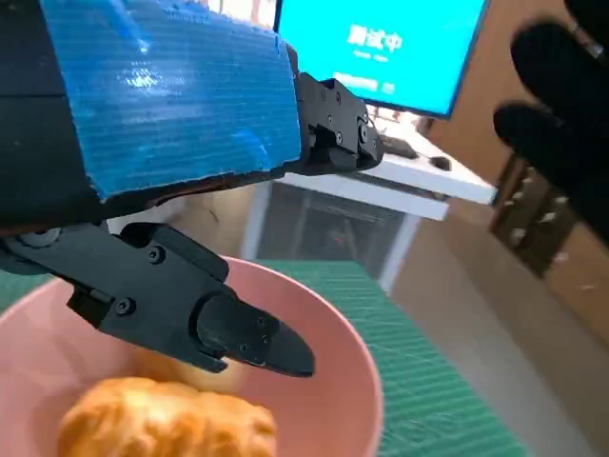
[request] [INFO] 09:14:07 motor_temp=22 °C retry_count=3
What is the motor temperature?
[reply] The motor temperature is 22 °C.
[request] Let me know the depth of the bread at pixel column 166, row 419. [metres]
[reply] From the viewpoint of this photo, the bread at pixel column 166, row 419 is 0.177 m away.
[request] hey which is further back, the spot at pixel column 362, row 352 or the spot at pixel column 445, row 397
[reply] In terms of distance to the camera, between the spot at pixel column 362, row 352 and the spot at pixel column 445, row 397 the larger belongs to the spot at pixel column 445, row 397.
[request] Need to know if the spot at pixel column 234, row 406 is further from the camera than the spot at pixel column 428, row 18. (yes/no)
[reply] No.
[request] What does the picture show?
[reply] A black robotic gripper with blue tape reaches over a pink bowl holding golden baked food, with a desk and a lit screen behind it.
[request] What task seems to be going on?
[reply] Handling bread in a bowl
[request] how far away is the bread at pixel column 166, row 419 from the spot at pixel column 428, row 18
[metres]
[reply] Between the spot at pixel column 428, row 18 and the bread at pixel column 166, row 419, the distance is 1.171 m.
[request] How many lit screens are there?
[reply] There is one lit screen.
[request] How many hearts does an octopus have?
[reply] An octopus has three hearts.
